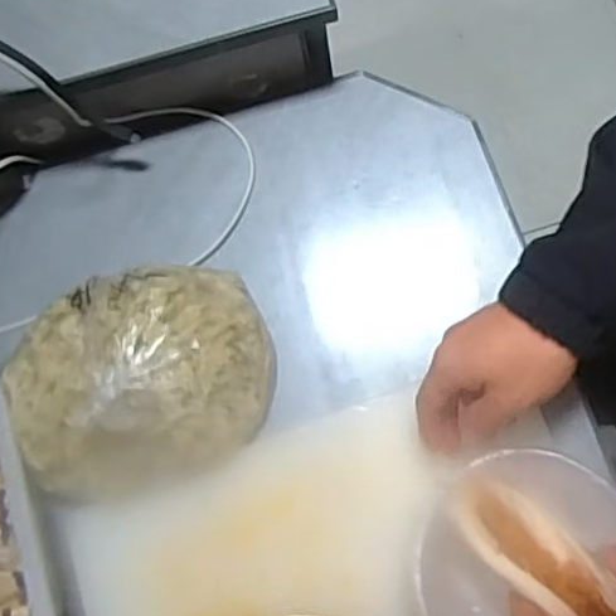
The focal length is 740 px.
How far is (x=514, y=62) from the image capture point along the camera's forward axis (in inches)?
59.26

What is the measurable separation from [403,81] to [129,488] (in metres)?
1.181

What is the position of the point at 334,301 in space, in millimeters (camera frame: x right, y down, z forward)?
(23, -7, 612)

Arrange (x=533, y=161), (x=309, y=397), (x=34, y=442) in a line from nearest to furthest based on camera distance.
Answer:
(x=34, y=442), (x=309, y=397), (x=533, y=161)

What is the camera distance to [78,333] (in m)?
0.526

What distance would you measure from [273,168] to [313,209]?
49 millimetres

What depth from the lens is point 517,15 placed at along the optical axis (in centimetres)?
148.6

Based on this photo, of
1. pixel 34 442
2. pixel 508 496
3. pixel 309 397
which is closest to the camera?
pixel 508 496

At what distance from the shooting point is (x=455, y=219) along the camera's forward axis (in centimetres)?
62.2

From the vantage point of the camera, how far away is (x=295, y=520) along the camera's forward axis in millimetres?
551

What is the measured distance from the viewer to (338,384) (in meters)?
0.600

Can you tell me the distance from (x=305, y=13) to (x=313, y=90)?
3.75 inches

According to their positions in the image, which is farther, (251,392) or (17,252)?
(17,252)

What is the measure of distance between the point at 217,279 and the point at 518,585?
0.303 metres

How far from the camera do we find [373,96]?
628mm

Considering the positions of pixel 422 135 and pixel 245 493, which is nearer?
pixel 245 493

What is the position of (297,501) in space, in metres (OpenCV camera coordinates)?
(-0.006, 0.138, 0.554)

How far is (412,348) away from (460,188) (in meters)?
0.145

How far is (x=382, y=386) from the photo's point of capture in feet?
1.980

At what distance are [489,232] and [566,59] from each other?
1.089 m

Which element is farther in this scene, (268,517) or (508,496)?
(268,517)

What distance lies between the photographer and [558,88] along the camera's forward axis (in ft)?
4.978

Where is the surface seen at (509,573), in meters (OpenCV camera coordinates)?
(0.110, 0.143, 0.415)
